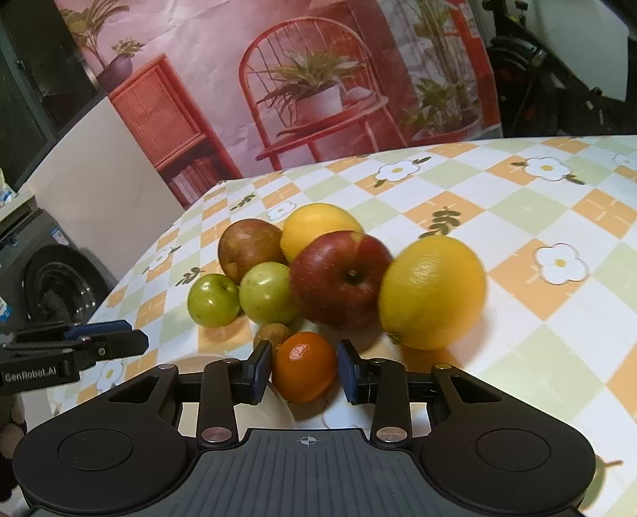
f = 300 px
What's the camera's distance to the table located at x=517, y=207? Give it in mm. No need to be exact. 199
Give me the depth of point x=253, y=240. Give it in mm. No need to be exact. 238
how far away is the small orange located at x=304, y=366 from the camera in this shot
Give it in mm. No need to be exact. 132
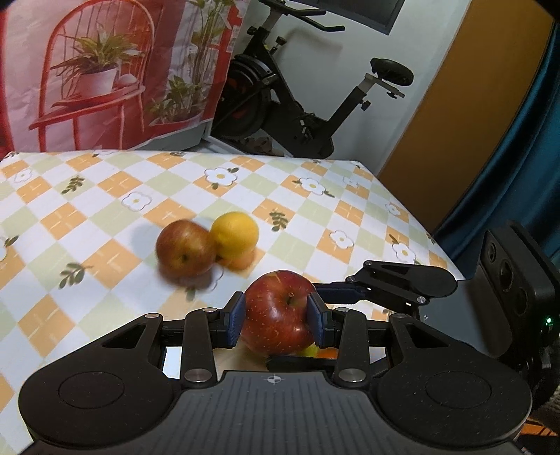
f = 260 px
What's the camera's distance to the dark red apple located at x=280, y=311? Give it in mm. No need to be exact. 155
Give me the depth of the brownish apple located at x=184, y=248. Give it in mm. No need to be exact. 250
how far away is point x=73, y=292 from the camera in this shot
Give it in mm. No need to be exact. 216
